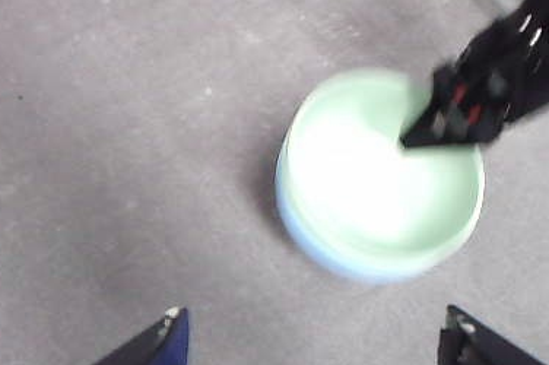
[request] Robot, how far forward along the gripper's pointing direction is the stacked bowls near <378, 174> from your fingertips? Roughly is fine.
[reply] 14 in ahead.
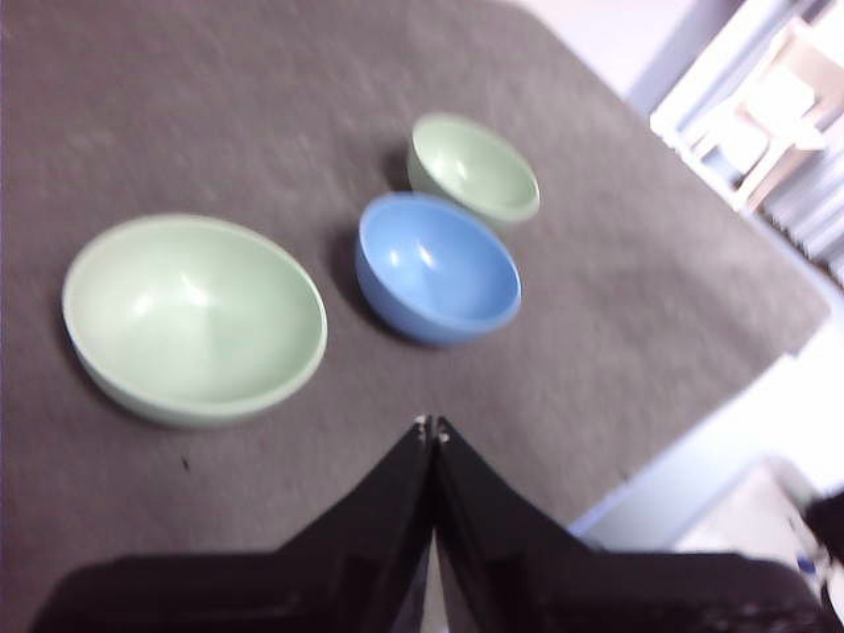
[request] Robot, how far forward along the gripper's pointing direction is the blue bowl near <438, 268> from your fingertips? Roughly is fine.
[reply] 15 in ahead.
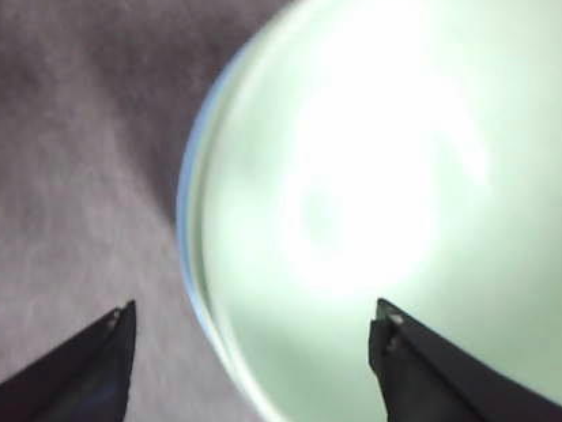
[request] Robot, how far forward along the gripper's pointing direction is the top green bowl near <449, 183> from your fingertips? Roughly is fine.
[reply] 4 in ahead.
